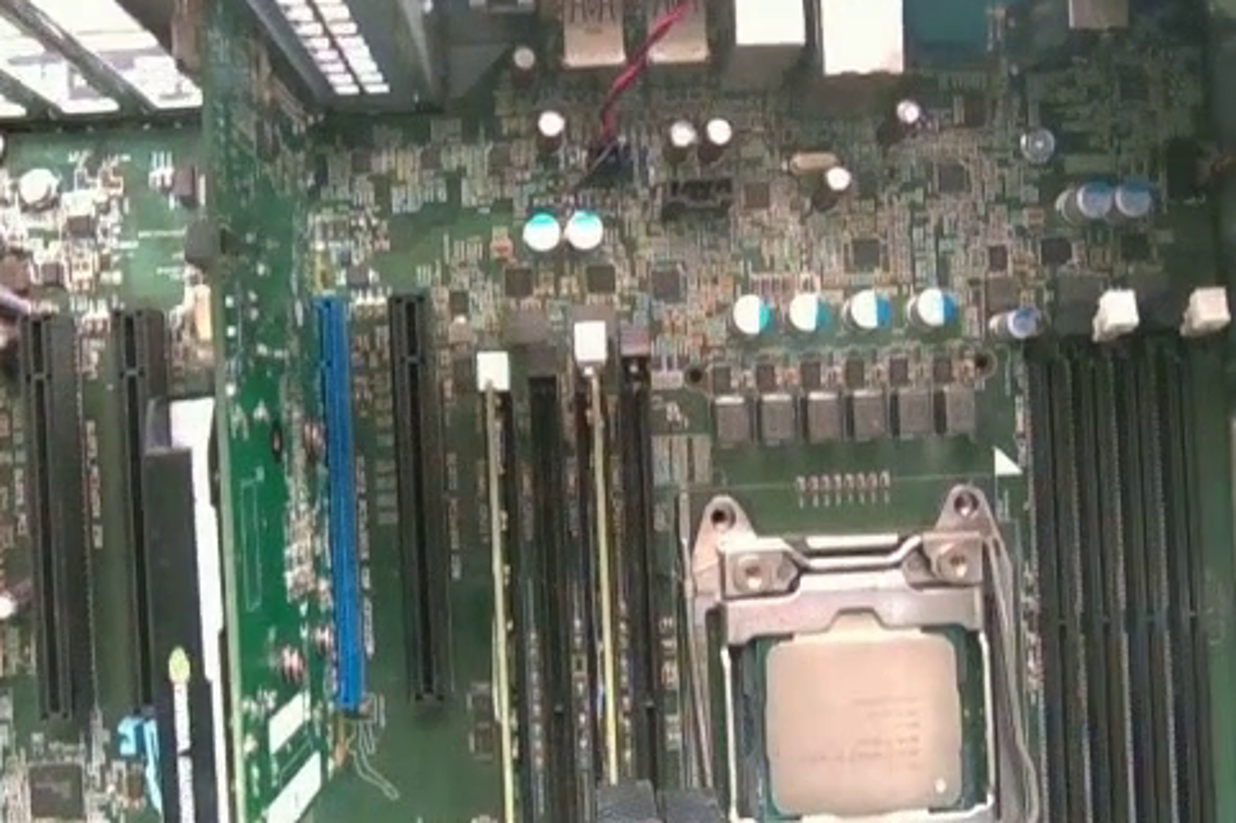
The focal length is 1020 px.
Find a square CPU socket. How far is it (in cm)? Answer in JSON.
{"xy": [865, 711], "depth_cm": 22.5}
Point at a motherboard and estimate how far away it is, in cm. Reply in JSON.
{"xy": [357, 490], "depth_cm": 23.0}
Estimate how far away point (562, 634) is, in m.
0.228
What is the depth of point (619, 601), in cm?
22.9
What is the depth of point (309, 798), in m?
0.193
